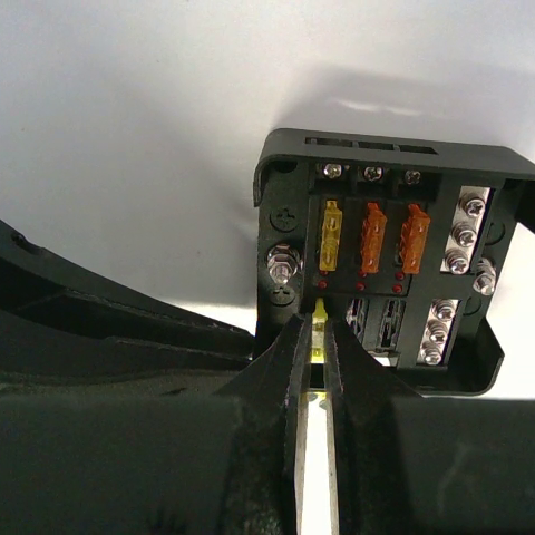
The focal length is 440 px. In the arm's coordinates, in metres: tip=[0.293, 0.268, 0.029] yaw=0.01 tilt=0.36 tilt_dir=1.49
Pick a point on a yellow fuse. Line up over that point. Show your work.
Yellow fuse: at (320, 314)
Where the gripper would land: (308, 323)
Gap right in the picture ≈ 0.004 m
Gap up in the picture ≈ 0.004 m
Picture right, in the arm's axes = (cos(yaw), sin(yaw)) = (cos(0.01), sin(0.01)) = (1.000, 0.010)
Picture up, in the arm's axes = (-sin(yaw), cos(yaw)) = (-0.010, 1.000)
Move = gap right × picture right + gap up × picture up = 0.004 × (1.000, 0.010) + 0.004 × (-0.010, 1.000) = (0.004, 0.004) m
Target = tip + move = (0.293, 0.268) + (0.004, 0.004) = (0.297, 0.272) m
Length of the move = √(0.004² + 0.004²) = 0.006 m
Lined up already (within 0.02 m)? 0.006 < 0.02, so yes
